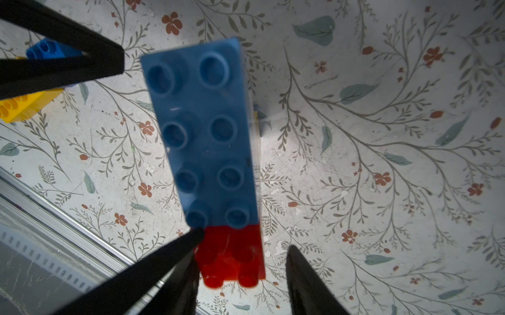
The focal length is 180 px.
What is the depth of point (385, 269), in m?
0.224
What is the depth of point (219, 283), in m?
0.083
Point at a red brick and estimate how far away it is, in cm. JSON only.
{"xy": [232, 256], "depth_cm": 7.9}
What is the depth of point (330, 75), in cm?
15.5
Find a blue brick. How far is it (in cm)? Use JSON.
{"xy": [208, 130], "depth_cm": 5.9}
